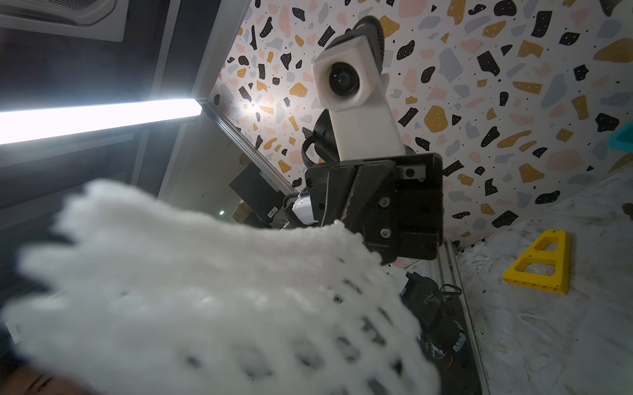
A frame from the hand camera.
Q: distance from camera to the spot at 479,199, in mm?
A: approximately 621 millimeters
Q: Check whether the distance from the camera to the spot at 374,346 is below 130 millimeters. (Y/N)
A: Y
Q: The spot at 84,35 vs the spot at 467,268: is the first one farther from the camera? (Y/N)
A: Y
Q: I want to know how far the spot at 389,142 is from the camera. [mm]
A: approximately 153 millimeters
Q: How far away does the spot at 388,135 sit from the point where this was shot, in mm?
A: approximately 150 millimeters
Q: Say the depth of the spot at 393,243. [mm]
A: approximately 147 millimeters
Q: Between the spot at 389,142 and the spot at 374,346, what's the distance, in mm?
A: approximately 120 millimeters
